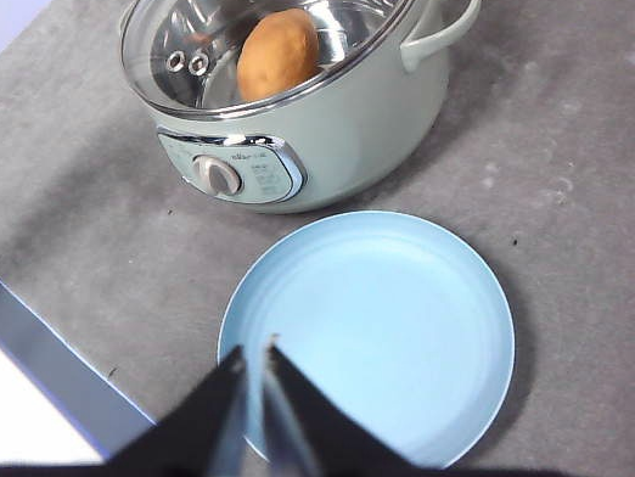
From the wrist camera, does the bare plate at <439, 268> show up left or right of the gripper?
right

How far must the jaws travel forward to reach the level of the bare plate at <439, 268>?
24.5 cm

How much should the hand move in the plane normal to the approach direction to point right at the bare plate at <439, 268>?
13.2 cm to the right, 8.0 cm down

